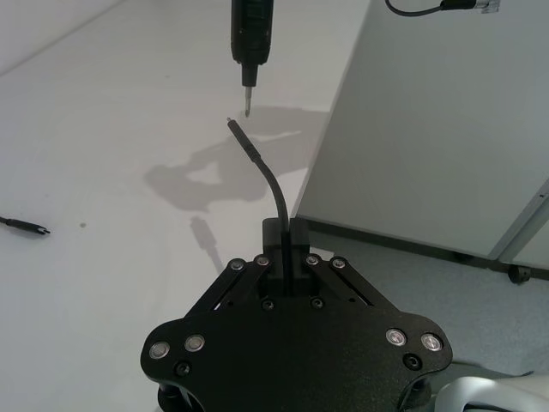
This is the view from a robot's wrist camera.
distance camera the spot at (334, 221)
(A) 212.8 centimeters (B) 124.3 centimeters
B

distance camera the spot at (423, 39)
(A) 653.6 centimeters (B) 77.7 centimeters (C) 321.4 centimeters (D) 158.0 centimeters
B

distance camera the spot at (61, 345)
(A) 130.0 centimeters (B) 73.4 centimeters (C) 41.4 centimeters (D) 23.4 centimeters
D

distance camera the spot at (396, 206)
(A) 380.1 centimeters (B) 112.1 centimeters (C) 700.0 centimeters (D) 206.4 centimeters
B

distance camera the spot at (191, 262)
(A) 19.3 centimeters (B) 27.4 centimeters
B

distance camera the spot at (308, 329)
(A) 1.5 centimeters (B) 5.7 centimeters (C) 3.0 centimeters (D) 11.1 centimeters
D

